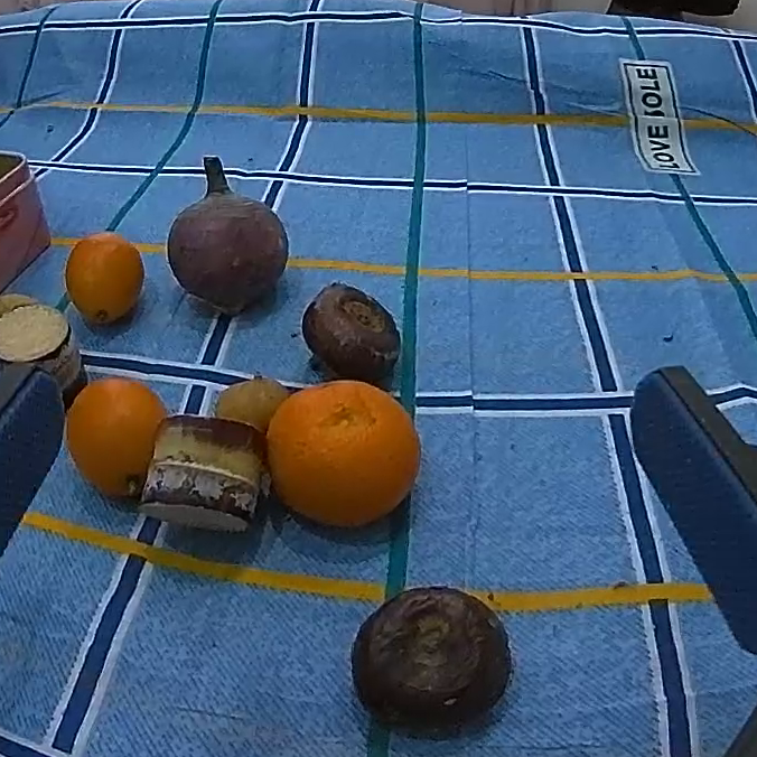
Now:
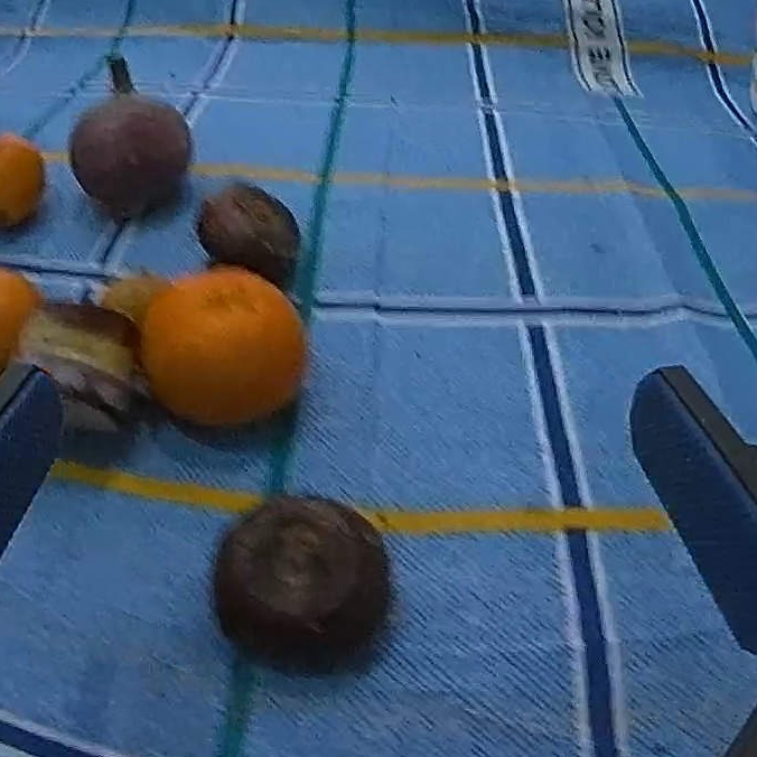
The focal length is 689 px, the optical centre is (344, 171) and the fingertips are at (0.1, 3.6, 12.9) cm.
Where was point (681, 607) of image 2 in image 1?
[746, 665]
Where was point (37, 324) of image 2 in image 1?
[169, 436]
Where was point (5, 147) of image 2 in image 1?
[102, 244]
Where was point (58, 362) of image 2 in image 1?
[196, 473]
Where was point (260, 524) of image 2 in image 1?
[394, 615]
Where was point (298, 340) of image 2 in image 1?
[412, 444]
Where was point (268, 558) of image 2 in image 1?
[405, 645]
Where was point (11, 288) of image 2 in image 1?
[137, 398]
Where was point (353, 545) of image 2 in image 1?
[476, 629]
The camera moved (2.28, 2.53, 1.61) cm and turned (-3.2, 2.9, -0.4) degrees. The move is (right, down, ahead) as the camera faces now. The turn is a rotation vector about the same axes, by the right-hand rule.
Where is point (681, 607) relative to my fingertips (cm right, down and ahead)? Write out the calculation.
Same point in image 1: (746, 665)
Lens distortion: too large to triangulate
Estimated depth ≈ 12.3 cm
Right of the camera ≈ 7.9 cm
Down from the camera ≈ 10.2 cm
Offset = (right, down, depth) - fingertips = (7.9, 10.2, 12.3) - (0.1, 3.6, 12.9) = (7.8, 6.6, -0.6) cm
Between the fingers? no
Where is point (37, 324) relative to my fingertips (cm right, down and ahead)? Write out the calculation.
Same point in image 1: (169, 436)
Lens distortion: too large to triangulate
Estimated depth ≈ 16.9 cm
Right of the camera ≈ -8.3 cm
Down from the camera ≈ 4.1 cm
Offset = (right, down, depth) - fingertips = (-8.3, 4.1, 16.9) - (0.1, 3.6, 12.9) = (-8.4, 0.5, 4.0) cm
Between the fingers? no
